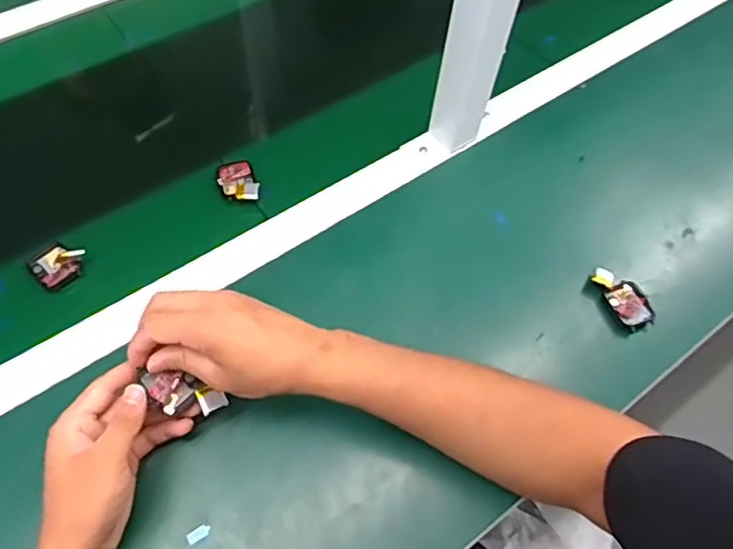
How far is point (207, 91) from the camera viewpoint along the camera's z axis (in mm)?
1098

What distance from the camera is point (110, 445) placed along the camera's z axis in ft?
1.295

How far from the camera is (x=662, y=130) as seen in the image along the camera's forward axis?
25.66 inches

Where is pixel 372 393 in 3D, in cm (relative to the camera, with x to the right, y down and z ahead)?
(0.4, 8.4, 41.6)

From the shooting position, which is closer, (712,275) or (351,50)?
(712,275)

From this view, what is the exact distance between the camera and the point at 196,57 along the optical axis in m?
1.061

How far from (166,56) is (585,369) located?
893 mm

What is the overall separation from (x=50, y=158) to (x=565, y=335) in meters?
0.948

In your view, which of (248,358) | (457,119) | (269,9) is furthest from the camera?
(269,9)

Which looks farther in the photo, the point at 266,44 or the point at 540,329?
the point at 266,44

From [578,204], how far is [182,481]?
450mm

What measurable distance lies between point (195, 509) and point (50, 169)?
2.761 feet

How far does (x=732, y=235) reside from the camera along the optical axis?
1.986ft

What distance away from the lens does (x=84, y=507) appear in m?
0.378

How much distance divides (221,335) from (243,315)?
0.021m

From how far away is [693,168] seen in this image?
620mm

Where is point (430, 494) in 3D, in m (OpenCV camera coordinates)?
(0.049, 0.170, 0.459)

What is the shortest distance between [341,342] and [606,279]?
0.273m

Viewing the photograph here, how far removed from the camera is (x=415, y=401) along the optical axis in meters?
0.417

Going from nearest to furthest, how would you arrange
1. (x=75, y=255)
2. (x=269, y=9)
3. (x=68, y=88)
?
(x=75, y=255) → (x=269, y=9) → (x=68, y=88)

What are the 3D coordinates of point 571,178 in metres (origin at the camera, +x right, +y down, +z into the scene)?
(0.215, -0.101, 0.617)

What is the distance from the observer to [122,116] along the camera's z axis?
106.6 centimetres

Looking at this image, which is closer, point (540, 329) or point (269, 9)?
point (540, 329)
